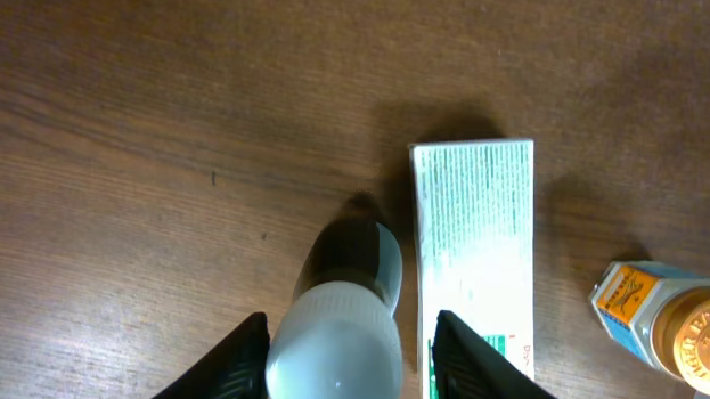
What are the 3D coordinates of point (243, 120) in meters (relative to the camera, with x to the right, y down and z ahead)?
(-0.056, -0.040, 0.186)

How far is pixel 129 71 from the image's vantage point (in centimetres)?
18.6

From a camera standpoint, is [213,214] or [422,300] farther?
[213,214]

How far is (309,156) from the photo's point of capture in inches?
7.33

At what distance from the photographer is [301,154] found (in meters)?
0.186

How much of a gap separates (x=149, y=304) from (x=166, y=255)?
29 millimetres

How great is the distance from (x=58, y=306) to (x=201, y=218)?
0.095m

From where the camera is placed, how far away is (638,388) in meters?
0.190

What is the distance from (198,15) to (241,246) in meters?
0.118

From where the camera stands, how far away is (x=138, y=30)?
18.4 cm

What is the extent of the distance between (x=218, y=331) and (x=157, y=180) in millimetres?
85

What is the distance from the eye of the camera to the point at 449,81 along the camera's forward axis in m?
0.180

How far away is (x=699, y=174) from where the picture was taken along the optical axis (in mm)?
180

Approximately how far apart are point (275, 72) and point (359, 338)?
0.482 ft

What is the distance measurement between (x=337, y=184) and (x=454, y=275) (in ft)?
0.232

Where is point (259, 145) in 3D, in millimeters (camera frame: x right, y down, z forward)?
(-48, -27, 187)

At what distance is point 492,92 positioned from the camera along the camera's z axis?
180 millimetres

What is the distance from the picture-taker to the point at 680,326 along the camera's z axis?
0.137 m

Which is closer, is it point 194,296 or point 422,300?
point 422,300

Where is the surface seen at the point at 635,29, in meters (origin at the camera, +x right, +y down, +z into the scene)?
(0.134, -0.081, 0.175)

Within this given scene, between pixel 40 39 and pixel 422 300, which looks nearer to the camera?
pixel 422 300
